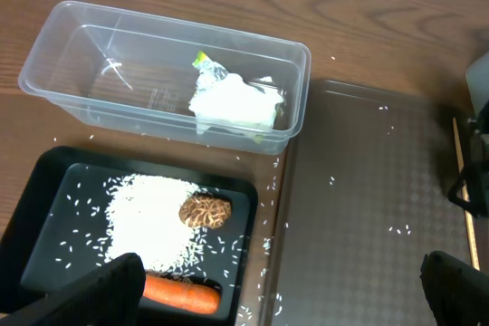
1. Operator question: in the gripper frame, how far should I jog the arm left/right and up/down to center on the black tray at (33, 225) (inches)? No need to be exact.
left by 12 in, down by 6 in
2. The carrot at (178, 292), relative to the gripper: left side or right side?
left
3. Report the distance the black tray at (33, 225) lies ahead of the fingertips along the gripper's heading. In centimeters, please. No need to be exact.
approximately 21 cm
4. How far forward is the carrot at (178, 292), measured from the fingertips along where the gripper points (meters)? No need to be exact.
approximately 0.16 m
